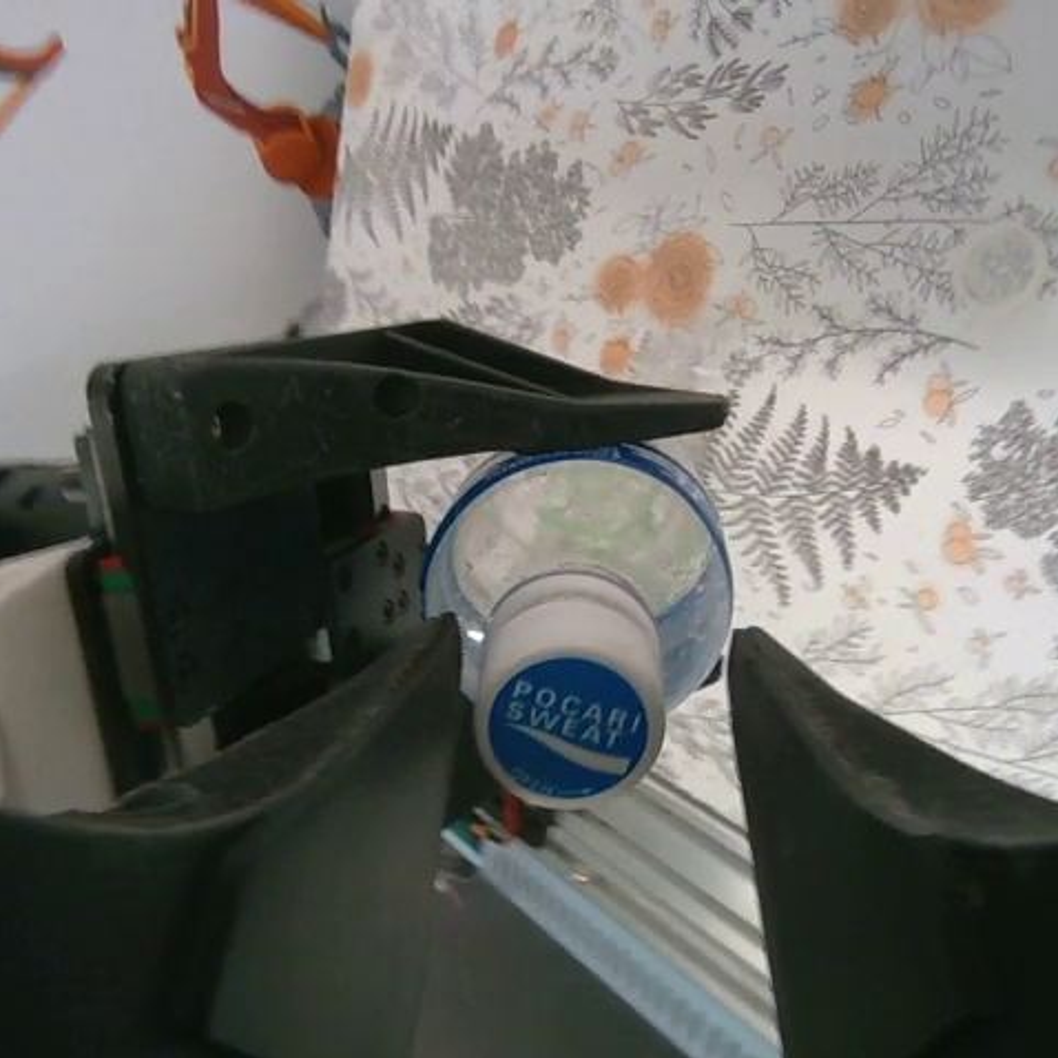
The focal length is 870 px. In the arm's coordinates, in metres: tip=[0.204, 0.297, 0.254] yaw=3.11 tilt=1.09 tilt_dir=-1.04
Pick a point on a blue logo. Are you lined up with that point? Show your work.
Blue logo: at (572, 704)
Where the gripper would land if lowered vertically: (594, 639)
Gap right in the picture ≈ 0.012 m, after correcting for the viewing angle (in raw pixels, the point is left of the landing spot)
Gap up in the picture ≈ -0.007 m
Picture right, in the arm's axes = (cos(yaw), sin(yaw)) = (cos(3.11), sin(3.11)) = (-1.000, 0.032)
Picture up, in the arm's axes = (-sin(yaw), cos(yaw)) = (-0.032, -1.000)
Move = gap right * picture right + gap up * picture up = 0.012 * (-1.000, 0.032) + (-0.007) * (-0.032, -1.000) = (-0.012, 0.007) m
Goal = tip + move = (0.204, 0.297) + (-0.012, 0.007) = (0.192, 0.304) m
Length of the move = sqrt((-0.012)^2 + 0.007^2) = 0.014 m
Lined up (within 0.02 m)? 0.014 < 0.02, so yes
